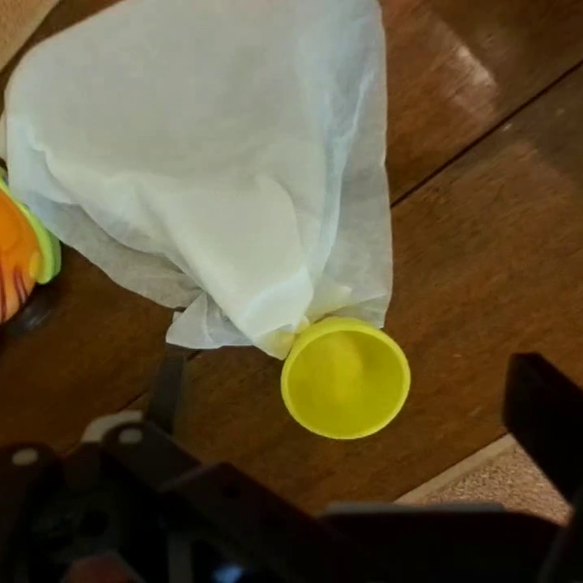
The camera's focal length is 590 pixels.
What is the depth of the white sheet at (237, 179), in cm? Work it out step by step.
Actual size ≈ 17.5 cm
Endpoints: (8, 179), (387, 179)
Apparent size = 387 - 8 = 379 px
Depth = focal length · actual size / apparent size = 590 · 17.5 / 379 = 27.2 cm
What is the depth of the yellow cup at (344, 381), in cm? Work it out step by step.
Actual size ≈ 6.0 cm
Endpoints: (326, 437), (365, 321)
Apparent size = √((365 - 326)² + (437 - 321)²) = 122 px
Depth = focal length · actual size / apparent size = 590 · 6.0 / 122 = 29.0 cm
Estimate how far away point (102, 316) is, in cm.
31.4
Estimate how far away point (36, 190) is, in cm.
28.3
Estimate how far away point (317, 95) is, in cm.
25.6
